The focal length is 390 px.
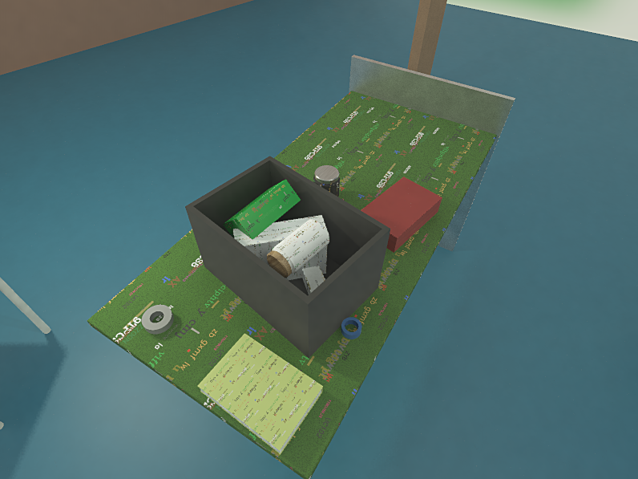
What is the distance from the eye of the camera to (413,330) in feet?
5.546

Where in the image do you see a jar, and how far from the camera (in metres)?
(298,248), 0.817 metres

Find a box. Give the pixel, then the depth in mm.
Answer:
(264, 210), 920 mm

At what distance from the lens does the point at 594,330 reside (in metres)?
1.700

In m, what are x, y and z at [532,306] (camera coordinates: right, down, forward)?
(0.961, 0.303, 1.777)

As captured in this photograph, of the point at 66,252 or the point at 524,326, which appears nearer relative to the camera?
the point at 524,326

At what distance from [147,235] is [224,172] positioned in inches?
23.70

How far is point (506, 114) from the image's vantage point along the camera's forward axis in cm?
142.5

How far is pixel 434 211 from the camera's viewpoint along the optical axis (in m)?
1.177

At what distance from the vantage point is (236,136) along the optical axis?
2.641 m

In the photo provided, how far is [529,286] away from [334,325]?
4.417 ft

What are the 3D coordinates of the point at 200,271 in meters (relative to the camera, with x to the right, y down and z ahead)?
(-0.312, 0.085, 1.041)

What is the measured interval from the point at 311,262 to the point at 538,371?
1165 millimetres

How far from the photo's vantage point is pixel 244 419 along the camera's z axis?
0.767m

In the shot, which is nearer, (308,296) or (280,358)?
(308,296)

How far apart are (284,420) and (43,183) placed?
7.450 feet

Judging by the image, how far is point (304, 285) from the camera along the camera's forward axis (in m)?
1.012

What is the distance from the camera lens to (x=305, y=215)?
1.034 m

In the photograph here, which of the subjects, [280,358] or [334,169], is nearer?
[280,358]
